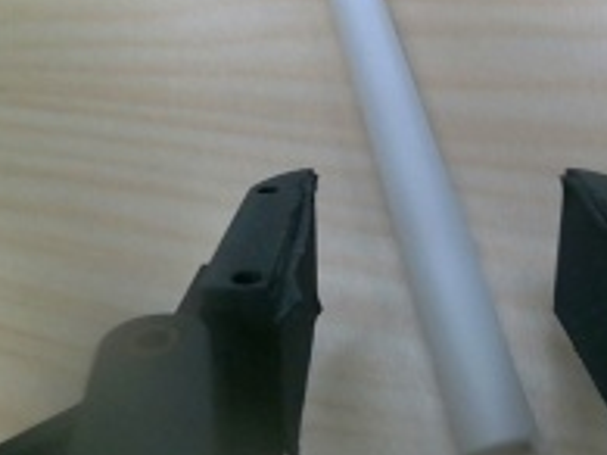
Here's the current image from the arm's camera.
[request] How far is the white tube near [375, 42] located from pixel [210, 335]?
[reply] 4.0 inches
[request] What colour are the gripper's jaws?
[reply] The gripper's jaws are black.
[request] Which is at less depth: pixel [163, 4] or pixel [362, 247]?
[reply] pixel [362, 247]
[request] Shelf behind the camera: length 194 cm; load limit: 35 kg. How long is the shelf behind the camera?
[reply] 194 cm
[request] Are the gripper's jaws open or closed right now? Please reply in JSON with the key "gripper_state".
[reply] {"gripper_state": "open"}
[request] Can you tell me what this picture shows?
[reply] It shows a close-up of a dark two-jawed gripper over a pale wood-grain surface, with a long, smooth, greyish-white rod lying between the jaws.
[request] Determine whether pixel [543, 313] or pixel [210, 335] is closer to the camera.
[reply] pixel [210, 335]
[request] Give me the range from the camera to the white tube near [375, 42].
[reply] 6.0 inches
